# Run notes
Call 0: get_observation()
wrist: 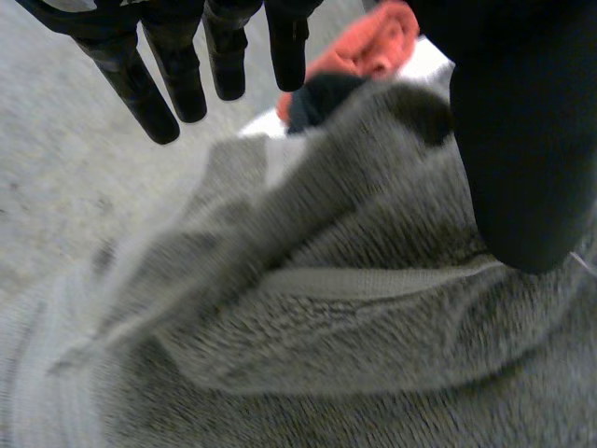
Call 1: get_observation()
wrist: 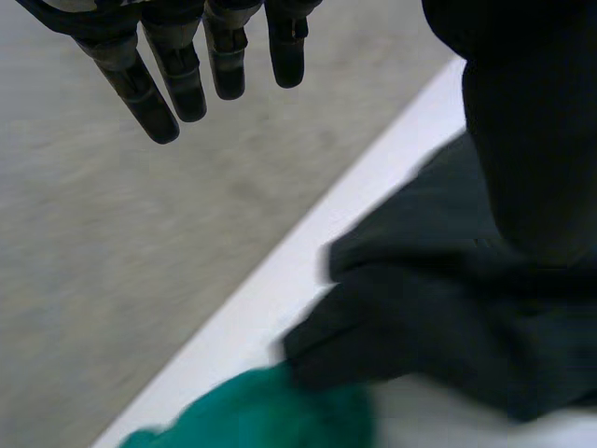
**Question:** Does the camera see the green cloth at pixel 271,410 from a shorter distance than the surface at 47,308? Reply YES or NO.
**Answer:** YES

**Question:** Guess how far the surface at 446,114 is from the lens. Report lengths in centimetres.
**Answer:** approximately 58.9 cm

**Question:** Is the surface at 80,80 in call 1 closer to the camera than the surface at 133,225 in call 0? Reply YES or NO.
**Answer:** YES

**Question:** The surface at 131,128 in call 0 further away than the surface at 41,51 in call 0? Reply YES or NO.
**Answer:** YES

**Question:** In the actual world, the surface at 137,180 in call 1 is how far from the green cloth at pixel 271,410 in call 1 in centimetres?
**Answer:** approximately 36.0 cm

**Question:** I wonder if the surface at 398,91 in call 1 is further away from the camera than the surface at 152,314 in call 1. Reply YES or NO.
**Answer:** YES

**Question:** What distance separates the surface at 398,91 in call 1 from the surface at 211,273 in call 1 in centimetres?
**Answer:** approximately 52.0 cm

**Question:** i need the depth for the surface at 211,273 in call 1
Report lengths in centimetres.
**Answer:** approximately 54.9 cm

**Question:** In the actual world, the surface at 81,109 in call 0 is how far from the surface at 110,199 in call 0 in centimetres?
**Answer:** approximately 15.4 cm

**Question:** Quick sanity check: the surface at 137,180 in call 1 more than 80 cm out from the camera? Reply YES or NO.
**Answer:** NO

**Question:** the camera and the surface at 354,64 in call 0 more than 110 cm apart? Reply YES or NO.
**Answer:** NO

